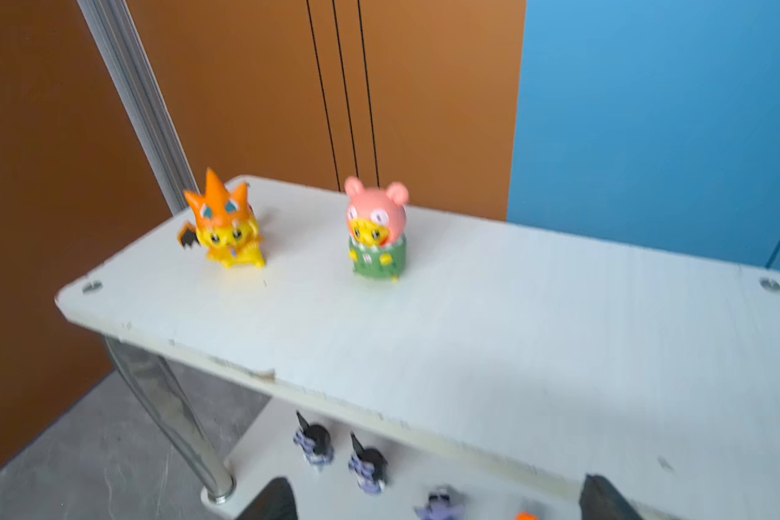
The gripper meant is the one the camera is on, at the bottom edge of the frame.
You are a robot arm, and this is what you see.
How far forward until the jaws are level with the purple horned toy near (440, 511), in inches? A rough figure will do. 8 inches
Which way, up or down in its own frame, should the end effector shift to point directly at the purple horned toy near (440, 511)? down
